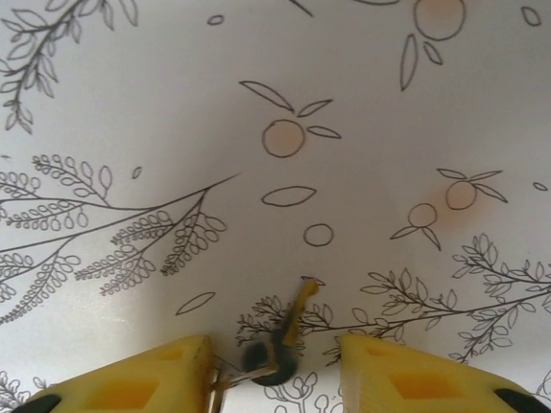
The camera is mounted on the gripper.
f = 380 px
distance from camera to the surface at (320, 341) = 91 millimetres
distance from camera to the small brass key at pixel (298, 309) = 89 millimetres
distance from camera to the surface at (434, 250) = 85 millimetres
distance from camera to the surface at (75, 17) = 69 millimetres
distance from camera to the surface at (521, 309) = 90 millimetres
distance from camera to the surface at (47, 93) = 73 millimetres
